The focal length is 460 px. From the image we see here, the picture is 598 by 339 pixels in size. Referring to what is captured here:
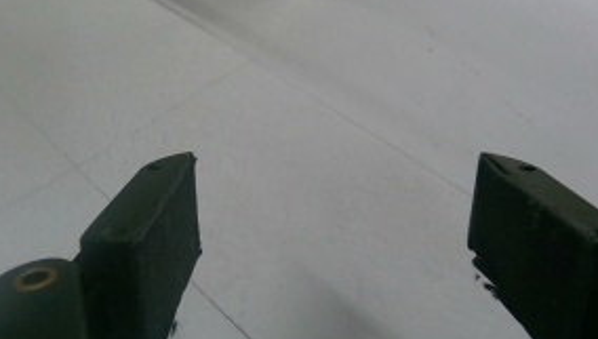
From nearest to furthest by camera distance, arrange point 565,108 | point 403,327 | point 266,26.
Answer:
point 403,327 < point 565,108 < point 266,26

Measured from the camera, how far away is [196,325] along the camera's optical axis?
0.453 feet

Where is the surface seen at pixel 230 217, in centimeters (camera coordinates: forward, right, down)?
(16.3, -2.4, 1.7)

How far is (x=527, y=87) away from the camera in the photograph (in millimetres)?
223

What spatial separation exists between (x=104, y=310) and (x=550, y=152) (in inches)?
7.42

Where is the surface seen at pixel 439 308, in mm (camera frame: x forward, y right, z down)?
(147, 45, 44)

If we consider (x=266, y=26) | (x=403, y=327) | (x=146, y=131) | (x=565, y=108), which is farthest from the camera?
(x=266, y=26)

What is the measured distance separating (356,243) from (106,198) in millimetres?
91

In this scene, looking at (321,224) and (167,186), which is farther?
(321,224)

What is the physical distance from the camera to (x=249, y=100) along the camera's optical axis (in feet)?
0.67

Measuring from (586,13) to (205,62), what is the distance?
0.23 m

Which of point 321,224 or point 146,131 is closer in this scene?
point 321,224

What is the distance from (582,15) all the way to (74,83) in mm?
281

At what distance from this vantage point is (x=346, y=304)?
146mm

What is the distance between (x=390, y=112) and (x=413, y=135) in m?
0.02

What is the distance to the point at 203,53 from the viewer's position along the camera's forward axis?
0.22 m

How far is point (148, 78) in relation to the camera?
0.21m

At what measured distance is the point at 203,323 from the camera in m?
0.14

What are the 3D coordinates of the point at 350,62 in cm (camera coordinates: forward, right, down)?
(22.5, 2.5, -5.3)

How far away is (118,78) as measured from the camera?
0.676 ft

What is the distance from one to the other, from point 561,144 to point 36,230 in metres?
0.21

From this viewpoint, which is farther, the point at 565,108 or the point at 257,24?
the point at 257,24

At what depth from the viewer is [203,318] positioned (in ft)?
0.46
